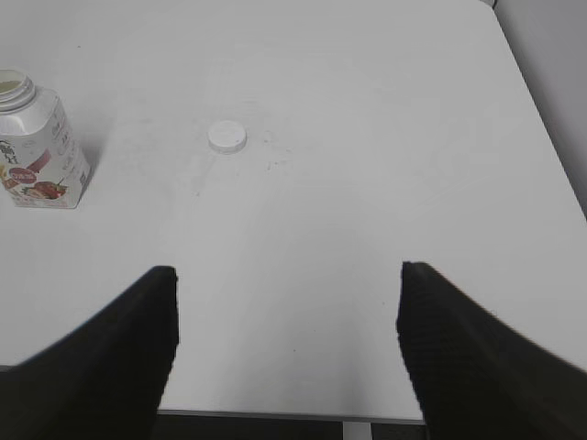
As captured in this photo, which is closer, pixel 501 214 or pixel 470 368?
pixel 470 368

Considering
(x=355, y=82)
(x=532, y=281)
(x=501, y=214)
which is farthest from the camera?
(x=355, y=82)

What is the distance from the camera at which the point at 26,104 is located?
13.16 inches

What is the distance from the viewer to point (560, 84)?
1.724 ft

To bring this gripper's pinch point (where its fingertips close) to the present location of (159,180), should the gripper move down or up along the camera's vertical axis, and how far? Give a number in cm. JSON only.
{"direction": "up", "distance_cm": 4.8}

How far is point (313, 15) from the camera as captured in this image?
2.052 feet

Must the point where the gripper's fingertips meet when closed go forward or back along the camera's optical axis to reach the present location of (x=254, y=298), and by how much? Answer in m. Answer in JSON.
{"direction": "forward", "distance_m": 0.248}

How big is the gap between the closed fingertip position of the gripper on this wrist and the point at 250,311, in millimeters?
251

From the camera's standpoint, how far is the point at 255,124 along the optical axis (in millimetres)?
490

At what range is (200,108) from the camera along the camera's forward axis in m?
0.499

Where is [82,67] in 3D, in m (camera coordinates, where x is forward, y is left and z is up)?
(0.527, 0.248, 0.158)

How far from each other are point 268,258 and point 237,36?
33.2cm

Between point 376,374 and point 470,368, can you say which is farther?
point 376,374

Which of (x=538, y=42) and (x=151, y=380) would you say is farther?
(x=538, y=42)

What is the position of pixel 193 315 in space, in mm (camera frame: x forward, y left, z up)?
(357, 80, -89)

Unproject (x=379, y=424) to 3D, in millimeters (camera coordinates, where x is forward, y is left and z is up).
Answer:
(328, -60, -160)

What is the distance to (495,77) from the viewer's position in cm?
56.6

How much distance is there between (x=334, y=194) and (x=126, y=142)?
0.218 meters

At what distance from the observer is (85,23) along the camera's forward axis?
1.897ft

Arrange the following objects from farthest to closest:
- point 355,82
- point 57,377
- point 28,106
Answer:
1. point 355,82
2. point 28,106
3. point 57,377

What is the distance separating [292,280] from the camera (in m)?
0.381

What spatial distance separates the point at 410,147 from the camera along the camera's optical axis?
19.08 inches

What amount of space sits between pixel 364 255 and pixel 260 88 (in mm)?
242

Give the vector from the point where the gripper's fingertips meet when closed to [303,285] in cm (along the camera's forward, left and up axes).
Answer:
(25.8, -0.7, -4.4)

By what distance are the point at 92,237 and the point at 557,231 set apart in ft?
1.396

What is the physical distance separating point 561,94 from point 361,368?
1.317ft

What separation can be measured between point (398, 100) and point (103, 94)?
335 mm
